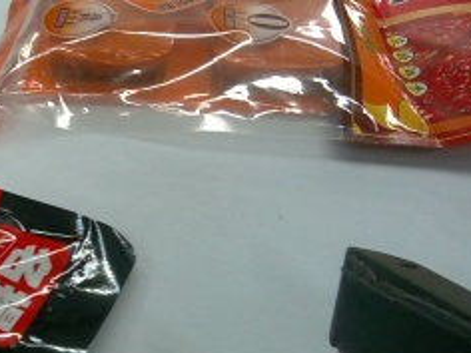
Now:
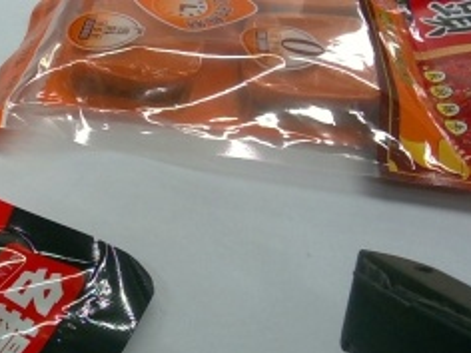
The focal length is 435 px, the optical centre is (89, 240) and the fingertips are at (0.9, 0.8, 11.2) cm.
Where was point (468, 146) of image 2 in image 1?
[427, 106]
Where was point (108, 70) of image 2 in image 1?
[84, 56]
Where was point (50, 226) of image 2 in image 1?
[37, 206]
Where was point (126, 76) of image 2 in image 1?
[102, 61]
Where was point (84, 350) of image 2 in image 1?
[73, 315]
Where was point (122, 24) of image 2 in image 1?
[96, 11]
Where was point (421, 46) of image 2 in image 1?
[384, 13]
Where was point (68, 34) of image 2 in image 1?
[45, 24]
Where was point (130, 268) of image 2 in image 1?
[113, 239]
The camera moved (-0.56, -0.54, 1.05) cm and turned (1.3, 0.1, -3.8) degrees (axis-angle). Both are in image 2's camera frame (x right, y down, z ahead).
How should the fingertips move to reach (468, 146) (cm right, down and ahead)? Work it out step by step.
Match in image 1: (427, 106)
Lens distortion: small
Corrected for the turn = (427, 106) rotated by (-1.3, -0.1, 3.8) degrees = (431, 139)
Shift in x = 431 - 468 = -37 px
Pixels from centre = 431 - 89 = 342 px
Depth = (focal length × move right - pixels from centre × move ahead) / shift = (435 × (-0.56) - 342 × 1.05) / (-37) = (-243.6 - 359.1) / (-37) = -602.7 / (-37) = 16.3 cm
Right of the camera = (x - centre x) × depth / focal length = (468 - 89) × 16.3 / 435 = 14.2 cm
Down from the camera = (y - centre y) × depth / focal length = (146 - 240) × 16.3 / 435 = -3.5 cm
Offset = (right, down, depth) - fingertips = (14.2, -3.5, 16.3) - (0.9, 0.8, 11.2) = (13.3, -4.3, 5.1) cm
Between the fingers? no
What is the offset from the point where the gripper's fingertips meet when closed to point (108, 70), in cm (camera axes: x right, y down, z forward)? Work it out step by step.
Match in image 1: (84, 56)
Lens distortion: small
Corrected for the turn = (84, 56) rotated by (-1.3, -0.1, 3.8) degrees = (95, 68)
Shift in x = 95 - 108 = -13 px
Pixels from centre = 95 - 89 = 6 px
Depth = (focal length × move right - pixels from centre × move ahead) / shift = (435 × (-0.56) - 6 × 1.05) / (-13) = (-243.6 - 6.3) / (-13) = -249.9 / (-13) = 19.2 cm
Right of the camera = (x - centre x) × depth / focal length = (108 - 89) × 19.2 / 435 = 0.8 cm
Down from the camera = (y - centre y) × depth / focal length = (70 - 240) × 19.2 / 435 = -7.5 cm
Offset = (right, down, depth) - fingertips = (0.8, -7.5, 19.2) - (0.9, 0.8, 11.2) = (-0.1, -8.3, 8.0) cm
Between the fingers? no
